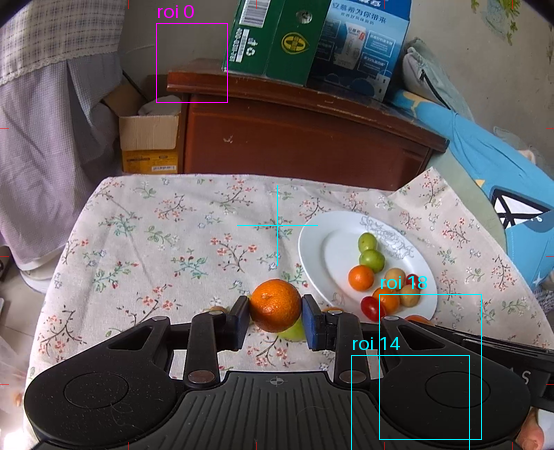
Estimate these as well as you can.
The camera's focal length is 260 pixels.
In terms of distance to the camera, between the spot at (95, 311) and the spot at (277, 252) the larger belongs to the spot at (277, 252).
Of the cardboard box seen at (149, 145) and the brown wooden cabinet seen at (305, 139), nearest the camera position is the brown wooden cabinet.
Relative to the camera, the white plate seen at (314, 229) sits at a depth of 335 millimeters.
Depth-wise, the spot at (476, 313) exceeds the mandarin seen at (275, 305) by 150 millimeters.
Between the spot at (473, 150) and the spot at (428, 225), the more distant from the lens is the spot at (428, 225).
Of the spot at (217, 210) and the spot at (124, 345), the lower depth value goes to the spot at (124, 345).
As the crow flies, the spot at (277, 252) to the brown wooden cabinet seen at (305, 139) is 188 millimeters.
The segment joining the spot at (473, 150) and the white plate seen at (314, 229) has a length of 331 millimeters.
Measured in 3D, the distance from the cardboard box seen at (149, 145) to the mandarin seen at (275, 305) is 446 millimeters.
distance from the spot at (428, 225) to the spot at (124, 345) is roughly 496 millimeters
